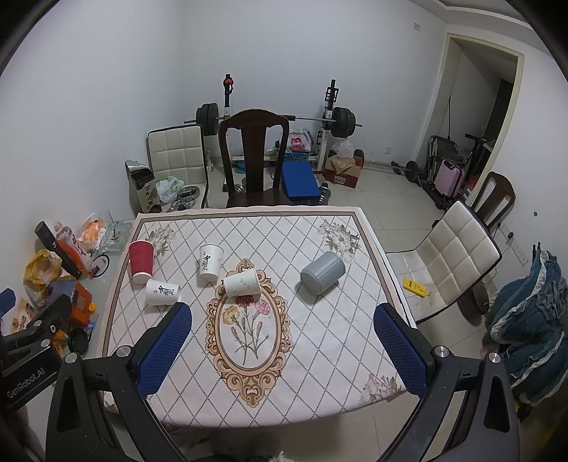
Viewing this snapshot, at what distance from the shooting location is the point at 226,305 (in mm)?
539

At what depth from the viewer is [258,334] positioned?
494 millimetres

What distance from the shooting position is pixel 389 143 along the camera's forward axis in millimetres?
2390

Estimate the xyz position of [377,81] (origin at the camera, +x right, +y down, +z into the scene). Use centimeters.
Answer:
(104.1, -175.5, 175.7)

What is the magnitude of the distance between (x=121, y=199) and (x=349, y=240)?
1.139 m

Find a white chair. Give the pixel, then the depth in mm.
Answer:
[451, 259], 864 mm

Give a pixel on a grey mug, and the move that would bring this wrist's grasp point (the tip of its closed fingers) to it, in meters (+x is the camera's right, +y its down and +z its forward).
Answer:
[322, 273], offset (0.098, 0.044, 0.412)

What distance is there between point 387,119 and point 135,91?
2.564 metres

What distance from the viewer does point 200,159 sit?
1295 mm

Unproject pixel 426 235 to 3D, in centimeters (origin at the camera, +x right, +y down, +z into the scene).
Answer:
(145.0, -6.4, 186.5)

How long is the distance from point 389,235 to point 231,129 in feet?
6.111

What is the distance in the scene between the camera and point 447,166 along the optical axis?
6.526 ft

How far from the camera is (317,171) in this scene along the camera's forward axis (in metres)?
2.278

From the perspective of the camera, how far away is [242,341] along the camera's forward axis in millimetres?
479

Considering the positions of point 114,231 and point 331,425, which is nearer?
point 114,231

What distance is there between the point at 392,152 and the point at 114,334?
125.63 inches

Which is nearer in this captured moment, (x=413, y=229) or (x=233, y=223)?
(x=233, y=223)

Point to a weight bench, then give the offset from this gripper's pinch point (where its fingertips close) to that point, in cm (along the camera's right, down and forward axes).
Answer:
(301,180), offset (16.0, -55.4, 167.6)

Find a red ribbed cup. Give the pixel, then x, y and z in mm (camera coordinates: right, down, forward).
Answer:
(140, 262), at (-404, 60, 529)

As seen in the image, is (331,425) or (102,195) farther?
(331,425)

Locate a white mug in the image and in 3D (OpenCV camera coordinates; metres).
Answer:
(242,283), at (-0.098, 0.101, 0.524)

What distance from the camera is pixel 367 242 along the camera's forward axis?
726 mm
